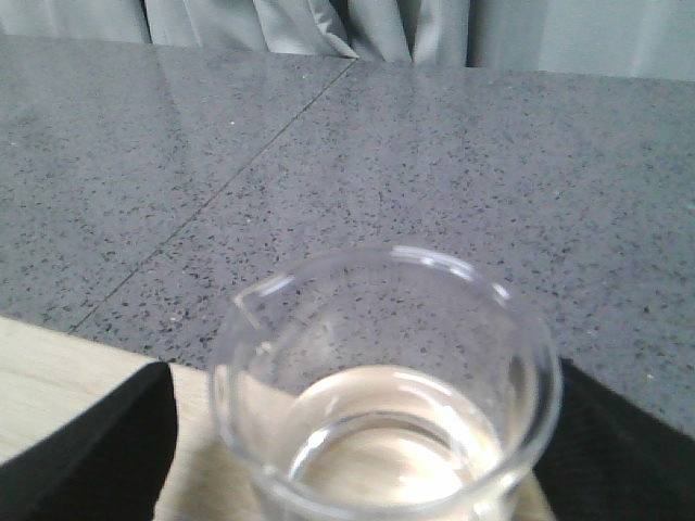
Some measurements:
How far does the wooden board located at 54,373 sit from the gripper fingertips, in mm? Number only.
=> 94
